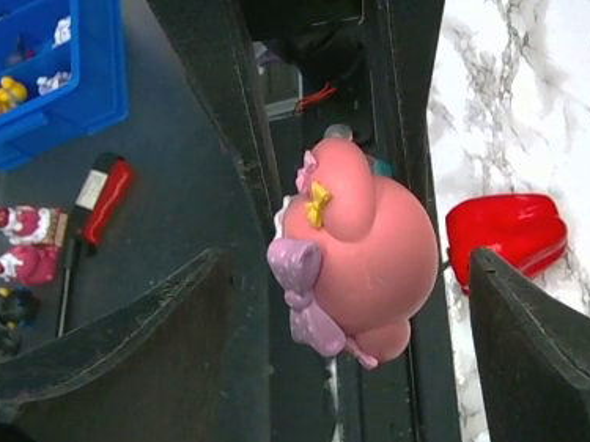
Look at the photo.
Question: How far are the pincers' tips from the pink toy at (354, 254)? Tell me briefly.
Answer: 1.0 cm away.

